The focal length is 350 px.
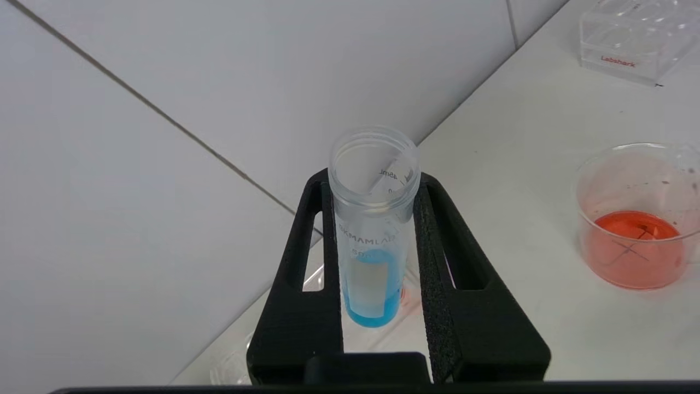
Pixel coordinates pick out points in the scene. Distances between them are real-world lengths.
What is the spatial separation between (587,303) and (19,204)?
1.699 feet

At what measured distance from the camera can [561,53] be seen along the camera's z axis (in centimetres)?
46.7

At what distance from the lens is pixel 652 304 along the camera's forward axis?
0.961 feet

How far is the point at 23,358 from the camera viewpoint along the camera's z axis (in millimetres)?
394

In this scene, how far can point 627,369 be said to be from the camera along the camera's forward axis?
27.9 cm

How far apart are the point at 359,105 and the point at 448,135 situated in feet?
0.491

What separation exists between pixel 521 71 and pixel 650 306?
32.8cm

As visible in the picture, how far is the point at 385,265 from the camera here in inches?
5.22

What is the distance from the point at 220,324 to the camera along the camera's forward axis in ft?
1.690

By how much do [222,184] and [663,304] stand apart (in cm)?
43.1

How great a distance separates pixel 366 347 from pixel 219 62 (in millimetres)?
339

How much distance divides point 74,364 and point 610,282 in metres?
0.601

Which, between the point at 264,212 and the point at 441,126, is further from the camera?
the point at 441,126

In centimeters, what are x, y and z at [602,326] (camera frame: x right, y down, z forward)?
(22.2, 11.4, 30.2)

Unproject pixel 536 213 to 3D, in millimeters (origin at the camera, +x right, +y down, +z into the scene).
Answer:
(209, 20, 385)

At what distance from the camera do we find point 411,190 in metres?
0.113

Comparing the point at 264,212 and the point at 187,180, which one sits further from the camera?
the point at 264,212

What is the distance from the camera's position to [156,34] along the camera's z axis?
0.972 feet

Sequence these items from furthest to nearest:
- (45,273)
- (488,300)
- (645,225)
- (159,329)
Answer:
1. (159,329)
2. (45,273)
3. (645,225)
4. (488,300)

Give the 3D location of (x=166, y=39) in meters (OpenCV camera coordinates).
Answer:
(-0.155, -0.133, 0.302)

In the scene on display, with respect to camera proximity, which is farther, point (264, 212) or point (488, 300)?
point (264, 212)

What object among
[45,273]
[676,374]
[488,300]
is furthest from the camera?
[45,273]

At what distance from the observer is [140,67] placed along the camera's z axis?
0.993 feet
